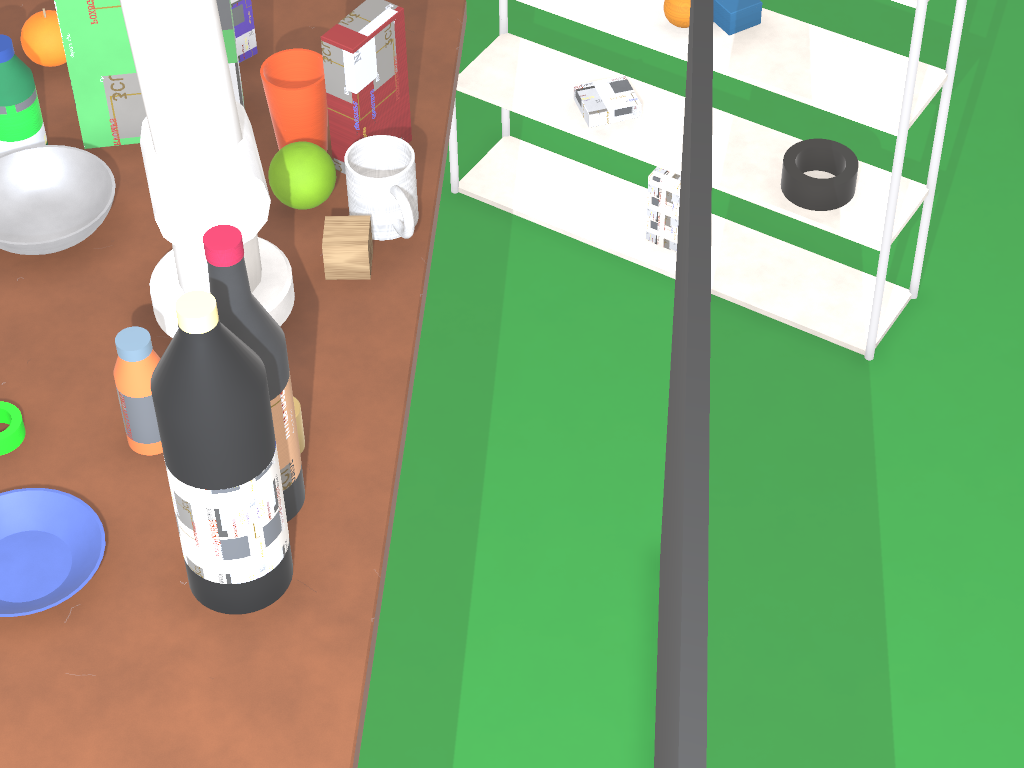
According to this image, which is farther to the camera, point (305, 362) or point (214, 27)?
point (305, 362)

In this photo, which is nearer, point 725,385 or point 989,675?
point 989,675

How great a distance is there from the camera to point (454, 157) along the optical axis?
3.513 metres

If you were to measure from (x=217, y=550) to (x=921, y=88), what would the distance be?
1.672m

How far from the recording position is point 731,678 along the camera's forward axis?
9.372 feet

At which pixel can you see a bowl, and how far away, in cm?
(51, 198), 210.9 cm

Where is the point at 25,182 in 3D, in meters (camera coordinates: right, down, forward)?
(-0.486, -0.201, 2.109)

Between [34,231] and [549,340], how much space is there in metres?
1.352

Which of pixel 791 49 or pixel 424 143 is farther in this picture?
pixel 791 49

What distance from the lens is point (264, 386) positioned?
160.3 cm

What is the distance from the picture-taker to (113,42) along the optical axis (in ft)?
6.829

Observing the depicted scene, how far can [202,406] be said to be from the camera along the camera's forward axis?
157.4cm

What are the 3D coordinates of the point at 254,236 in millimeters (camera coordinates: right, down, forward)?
(-230, -132, 1884)

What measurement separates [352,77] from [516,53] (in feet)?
4.788

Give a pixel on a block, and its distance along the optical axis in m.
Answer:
(347,247), 1.996 m

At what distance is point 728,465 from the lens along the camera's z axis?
10.260ft

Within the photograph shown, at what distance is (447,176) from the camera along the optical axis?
11.810ft

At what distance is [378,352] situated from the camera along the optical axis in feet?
6.417

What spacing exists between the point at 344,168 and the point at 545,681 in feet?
3.215
